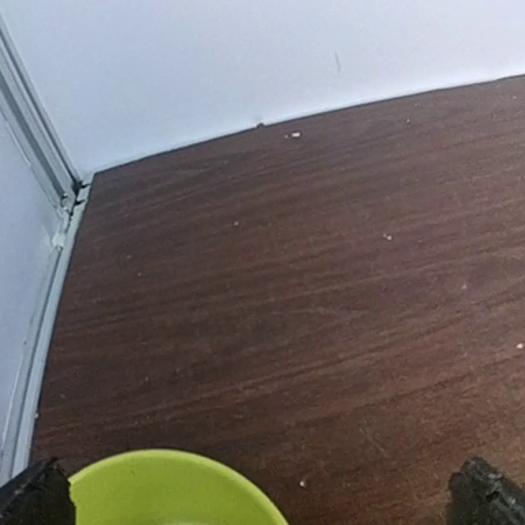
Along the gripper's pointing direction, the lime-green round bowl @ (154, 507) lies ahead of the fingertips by 4cm.
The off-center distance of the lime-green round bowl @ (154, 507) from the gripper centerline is 4cm to the left.
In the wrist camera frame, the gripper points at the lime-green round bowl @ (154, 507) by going down.
